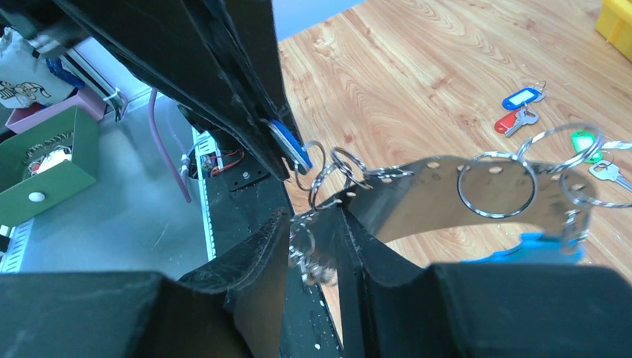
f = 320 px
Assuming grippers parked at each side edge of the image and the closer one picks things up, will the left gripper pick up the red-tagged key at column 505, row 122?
no

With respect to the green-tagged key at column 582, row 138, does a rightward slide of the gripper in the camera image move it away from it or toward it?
toward it

